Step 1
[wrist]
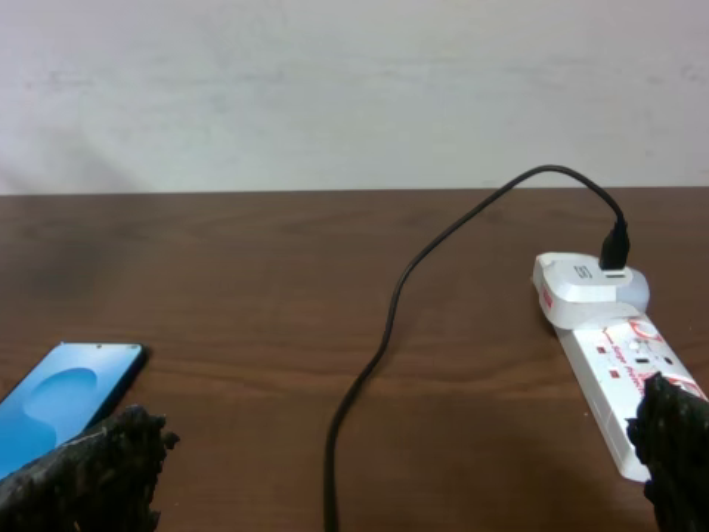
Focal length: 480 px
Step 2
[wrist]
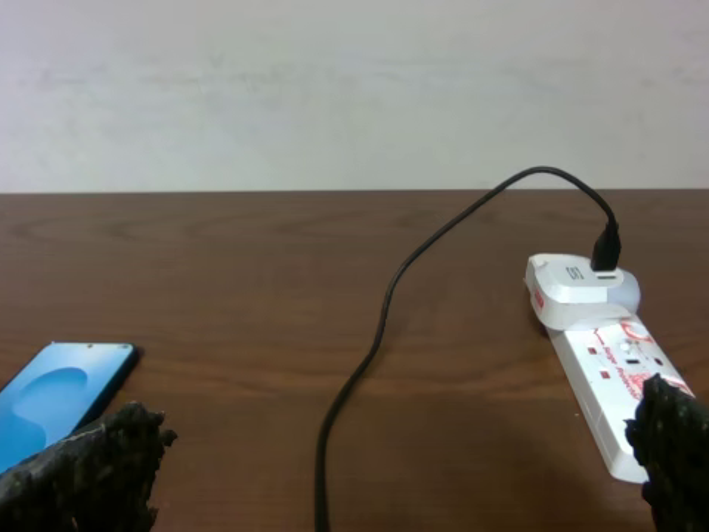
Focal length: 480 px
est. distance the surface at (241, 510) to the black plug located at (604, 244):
281 millimeters
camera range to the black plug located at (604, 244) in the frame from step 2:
320 millimeters
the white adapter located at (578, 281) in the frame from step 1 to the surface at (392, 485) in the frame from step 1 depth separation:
56 millimeters
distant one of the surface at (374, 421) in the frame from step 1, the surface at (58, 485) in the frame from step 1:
the surface at (374, 421) in the frame from step 1
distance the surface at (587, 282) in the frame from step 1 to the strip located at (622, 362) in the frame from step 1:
56 millimeters
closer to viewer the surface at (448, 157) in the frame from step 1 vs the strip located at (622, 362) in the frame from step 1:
the strip located at (622, 362) in the frame from step 1
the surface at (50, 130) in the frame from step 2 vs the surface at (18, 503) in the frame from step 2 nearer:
the surface at (18, 503) in the frame from step 2
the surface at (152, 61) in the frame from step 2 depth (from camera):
550 millimeters
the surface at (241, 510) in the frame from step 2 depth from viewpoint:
257 millimeters
